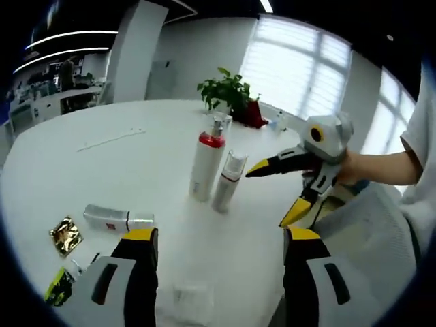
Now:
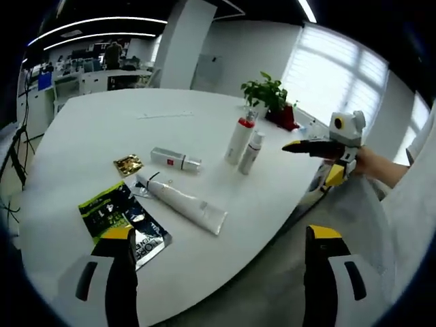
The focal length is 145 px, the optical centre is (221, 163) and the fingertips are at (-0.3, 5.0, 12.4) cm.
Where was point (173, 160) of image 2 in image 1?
[113, 223]
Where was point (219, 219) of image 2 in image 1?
[205, 304]
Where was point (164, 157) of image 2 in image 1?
[101, 221]
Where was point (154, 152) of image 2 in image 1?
[86, 214]
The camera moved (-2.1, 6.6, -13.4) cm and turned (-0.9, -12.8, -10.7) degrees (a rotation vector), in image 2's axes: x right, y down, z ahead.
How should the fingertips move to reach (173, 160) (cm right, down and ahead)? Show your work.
Match in image 1: (113, 223)
Lens distortion: too large to triangulate
Estimated depth: about 32.3 cm
Right of the camera: about -11.1 cm
Down from the camera: about -0.8 cm
Offset = (right, down, depth) - fingertips = (-11.1, -0.8, 32.3) - (-0.3, 5.0, 12.4) = (-10.8, -5.8, 19.9) cm
Between the fingers? no
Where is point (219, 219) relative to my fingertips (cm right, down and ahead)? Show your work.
Match in image 1: (205, 304)
Lens distortion: too large to triangulate
Estimated depth: about 25.5 cm
Right of the camera: about -0.3 cm
Down from the camera: about 10.2 cm
Offset = (right, down, depth) - fingertips = (-0.3, 10.2, 25.5) - (-0.3, 5.0, 12.4) = (0.0, 5.2, 13.1) cm
Between the fingers? no
